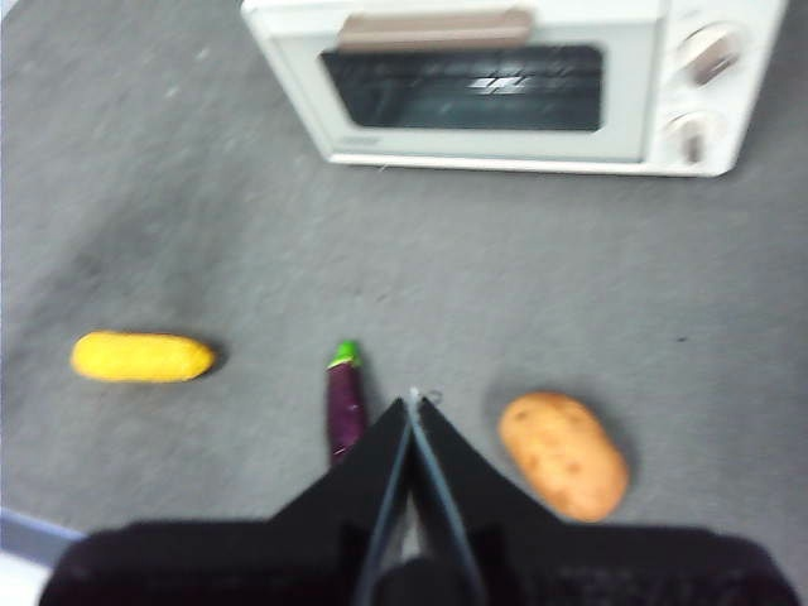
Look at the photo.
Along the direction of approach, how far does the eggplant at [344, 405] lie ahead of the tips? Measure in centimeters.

26.5 centimeters

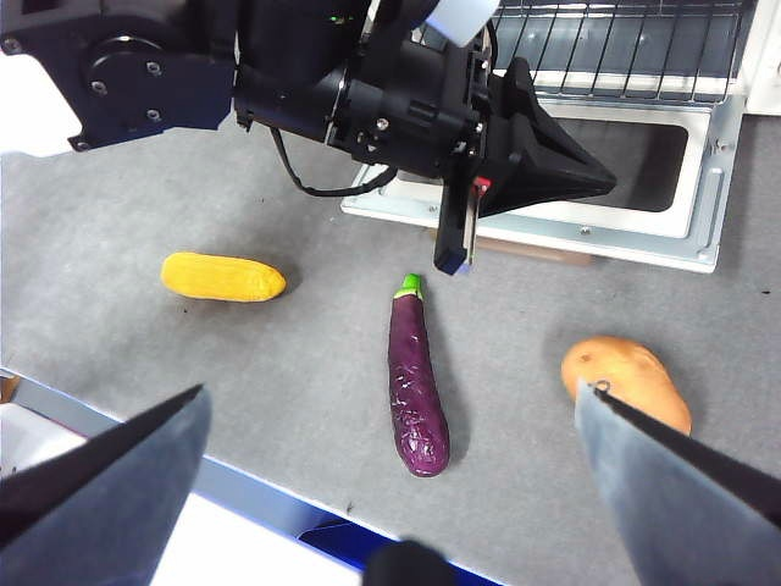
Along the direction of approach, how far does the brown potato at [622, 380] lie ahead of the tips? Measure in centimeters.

19.3 centimeters

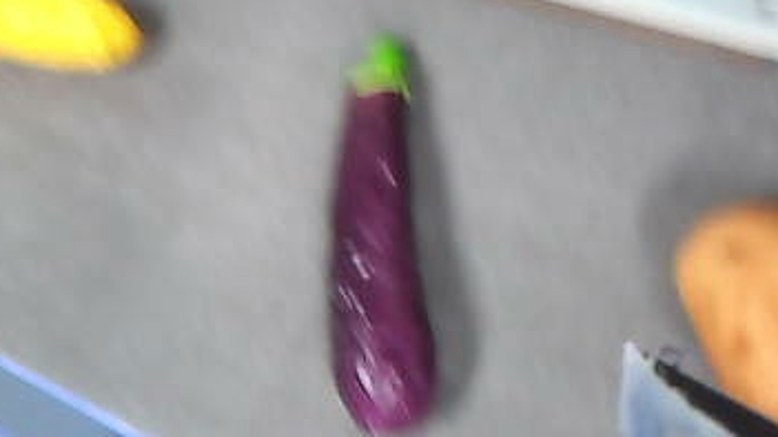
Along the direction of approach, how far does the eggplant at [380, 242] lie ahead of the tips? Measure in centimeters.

23.5 centimeters

